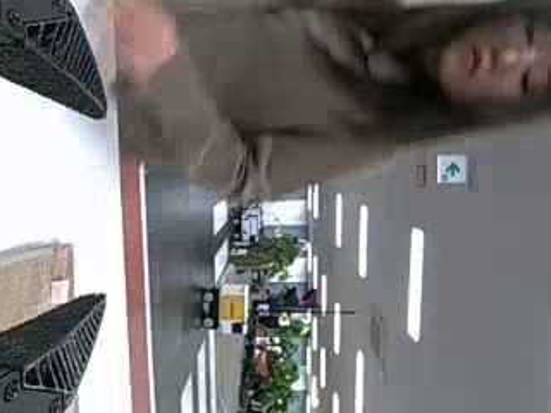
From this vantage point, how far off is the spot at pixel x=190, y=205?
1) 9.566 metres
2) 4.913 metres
2)
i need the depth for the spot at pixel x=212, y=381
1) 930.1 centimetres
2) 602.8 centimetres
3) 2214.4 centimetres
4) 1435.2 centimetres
2)
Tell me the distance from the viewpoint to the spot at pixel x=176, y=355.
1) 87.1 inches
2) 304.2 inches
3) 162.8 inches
3)
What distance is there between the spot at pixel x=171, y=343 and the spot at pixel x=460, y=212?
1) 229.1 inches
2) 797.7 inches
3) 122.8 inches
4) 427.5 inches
3)
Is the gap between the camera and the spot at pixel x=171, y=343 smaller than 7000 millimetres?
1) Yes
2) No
1)
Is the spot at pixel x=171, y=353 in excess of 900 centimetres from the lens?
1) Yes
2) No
2)
